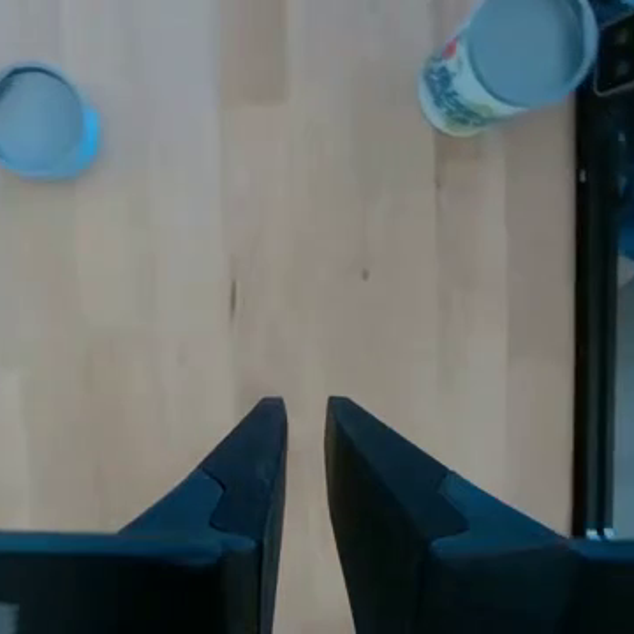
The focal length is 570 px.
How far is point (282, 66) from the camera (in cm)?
36.8
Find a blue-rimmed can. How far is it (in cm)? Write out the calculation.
Pixel: (39, 122)
Edge pixels: (39, 66), (39, 178)
Size in pixels = 178 - 66 = 112 px
Actual size ≈ 6.6 cm
Distance from the camera = focal length × actual size / size in pixels = 570 × 6.6 / 112 = 33.6 cm
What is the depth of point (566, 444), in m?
0.404
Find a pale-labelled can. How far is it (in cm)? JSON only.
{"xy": [509, 64], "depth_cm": 29.8}
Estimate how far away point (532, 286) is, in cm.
39.1
